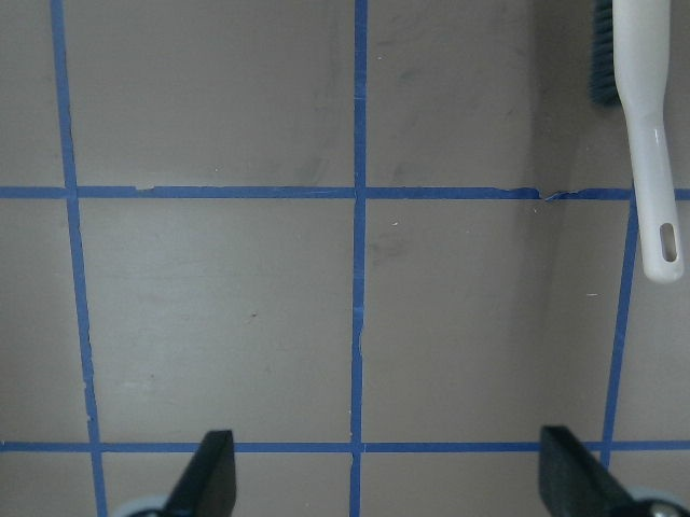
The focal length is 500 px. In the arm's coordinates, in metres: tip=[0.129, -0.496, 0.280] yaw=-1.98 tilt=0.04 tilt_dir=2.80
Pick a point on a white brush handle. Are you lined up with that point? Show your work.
White brush handle: pixel (640, 21)
Going straight down, the gripper lands at: (360, 281)
Gap right in the picture ≈ 0.199 m
Gap up in the picture ≈ 0.197 m
Picture right, in the arm's axes = (cos(yaw), sin(yaw)) = (cos(-1.98), sin(-1.98)) = (-0.398, -0.917)
Picture up, in the arm's axes = (-sin(yaw), cos(yaw)) = (0.917, -0.398)
Move = gap right × picture right + gap up × picture up = 0.199 × (-0.398, -0.917) + 0.197 × (0.917, -0.398) = (0.101, -0.261) m
New position = tip + move = (0.129, -0.496) + (0.101, -0.261) = (0.230, -0.757) m
Distance to move = √(0.101² + (-0.261)²) = 0.280 m
Lined up (within 0.02 m)? 0.280 ≥ 0.02, so no
